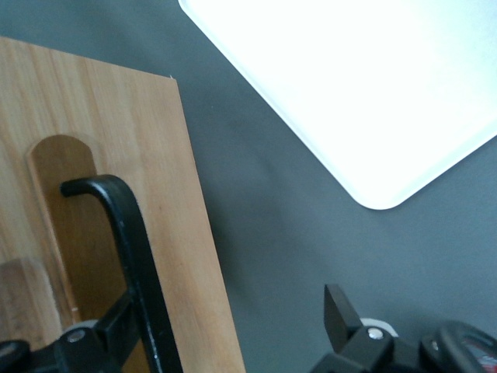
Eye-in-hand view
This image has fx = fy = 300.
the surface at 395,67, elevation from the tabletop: 0.0 in
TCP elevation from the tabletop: 9.3 in
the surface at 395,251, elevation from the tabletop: 0.0 in
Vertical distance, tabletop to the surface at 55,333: 11.6 in
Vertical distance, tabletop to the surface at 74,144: 10.3 in
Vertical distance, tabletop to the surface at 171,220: 8.1 in
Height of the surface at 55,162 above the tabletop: 10.8 in
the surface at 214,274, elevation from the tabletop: 6.8 in
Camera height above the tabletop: 14.1 in
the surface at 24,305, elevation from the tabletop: 11.8 in
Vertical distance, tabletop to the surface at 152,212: 8.7 in
